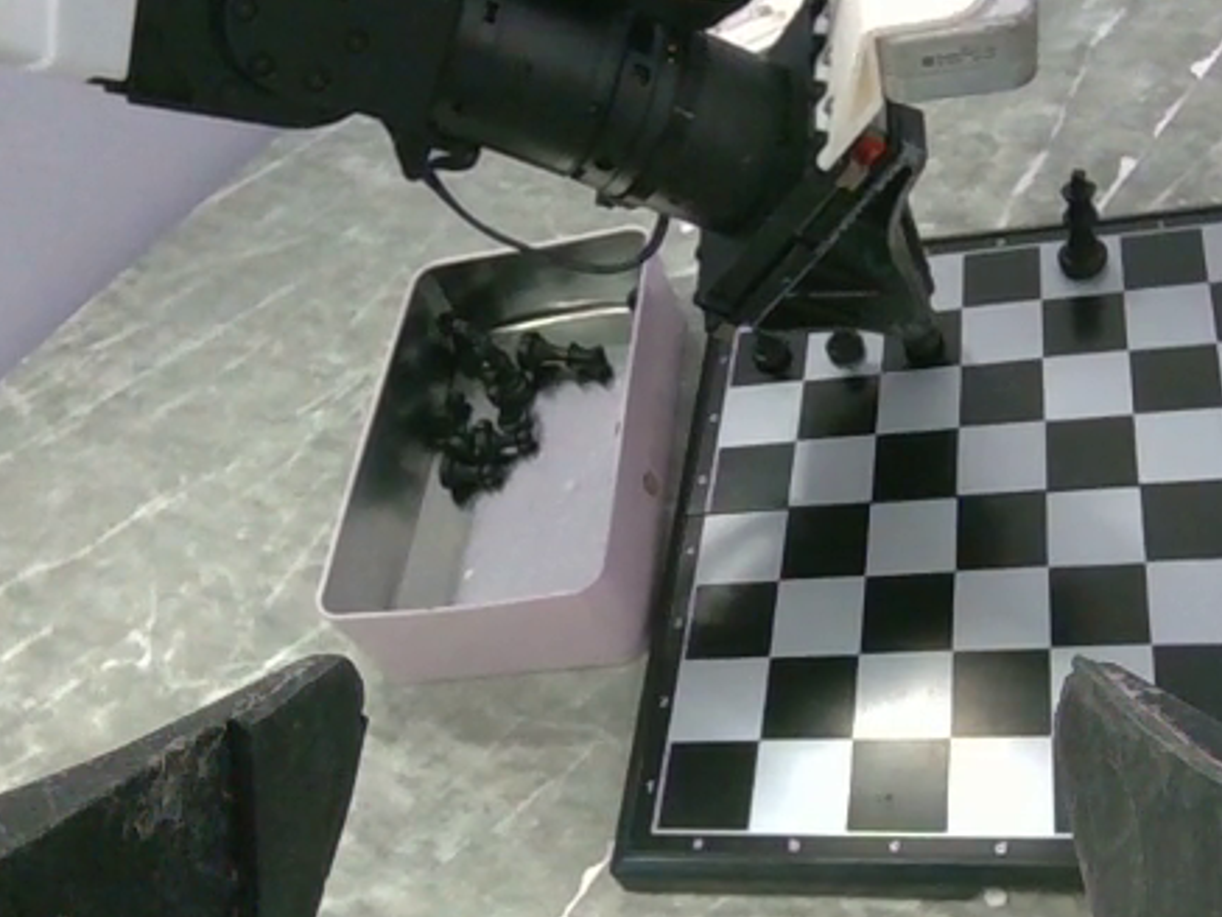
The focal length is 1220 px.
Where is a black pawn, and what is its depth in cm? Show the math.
Position in the image: (1080, 253)
Endpoints: (1083, 171), (1083, 278)
Size in pixels = 278 - 171 = 107 px
Actual size ≈ 4.3 cm
Distance from the camera = focal length * actual size / size in pixels = 1220 * 4.3 / 107 = 49.0 cm
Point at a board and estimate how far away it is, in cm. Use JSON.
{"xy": [1170, 490], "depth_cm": 41.8}
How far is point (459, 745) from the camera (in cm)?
45.5
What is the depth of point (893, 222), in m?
0.390
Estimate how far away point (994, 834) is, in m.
0.365
